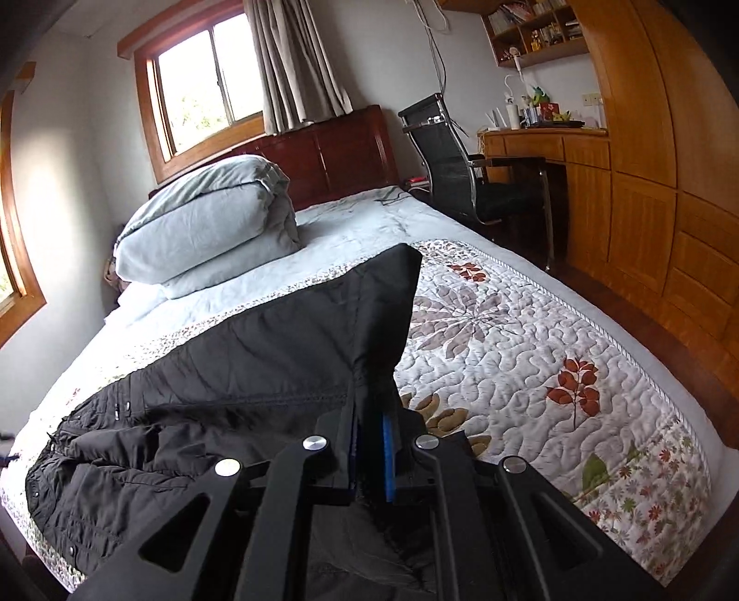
**Question:** what is distance between pixel x=255, y=281 and pixel x=290, y=210
Answer in meters. Return JSON.
**Answer:** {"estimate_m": 0.516}

**Question:** Check whether the camera can see a wooden desk. Return JSON.
**Answer:** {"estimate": true}

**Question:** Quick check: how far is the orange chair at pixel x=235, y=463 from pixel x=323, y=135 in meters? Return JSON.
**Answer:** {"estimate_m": null}

**Question:** Where in the image can you see a folded grey duvet? Return JSON.
**Answer:** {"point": [208, 222]}

**Question:** Tell me if pixel x=479, y=264 is beyond 0.8 m from the camera. Return JSON.
**Answer:** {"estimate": false}

**Question:** Give the pixel coordinates of a dark wood headboard. Return JSON.
**Answer:** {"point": [333, 152]}

